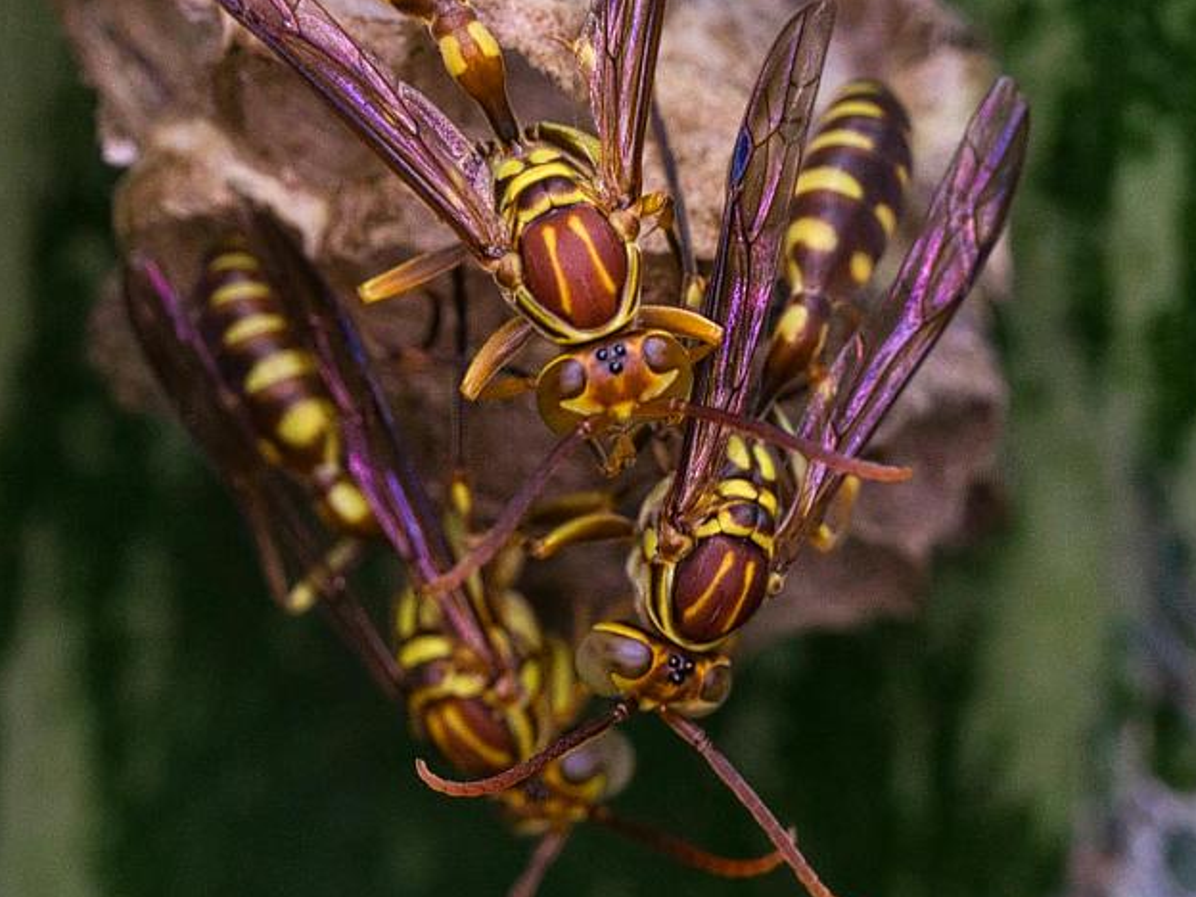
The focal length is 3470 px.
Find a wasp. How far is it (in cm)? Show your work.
Pixel: (750, 493)
Edge pixels: (520, 781), (999, 79)
Apparent size = √((999 − 520)² + (781 − 79)²) = 850 px
Actual size ≈ 2.3 cm
Depth = focal length × actual size / apparent size = 3470 × 2.3 / 850 = 9.4 cm
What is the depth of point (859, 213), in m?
0.096
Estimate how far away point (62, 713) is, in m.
0.116
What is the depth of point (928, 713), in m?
0.116
